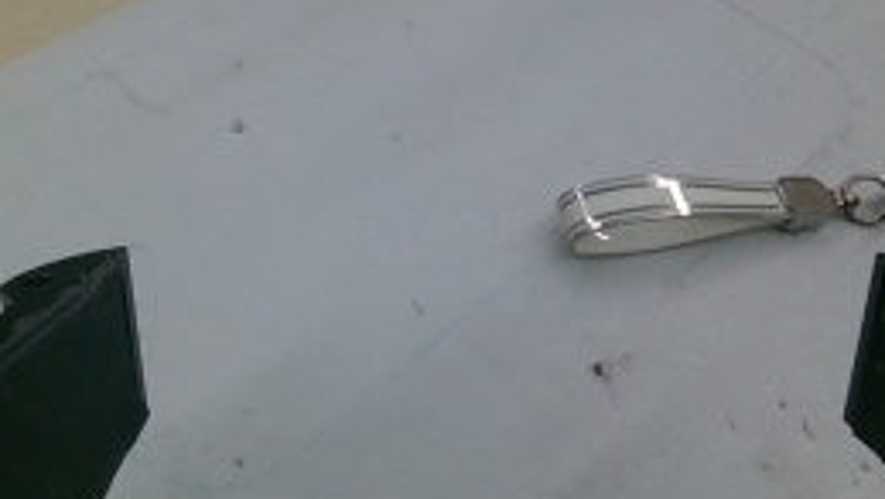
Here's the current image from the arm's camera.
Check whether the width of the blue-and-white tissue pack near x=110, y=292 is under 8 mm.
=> No blue-and-white tissue pack in view.
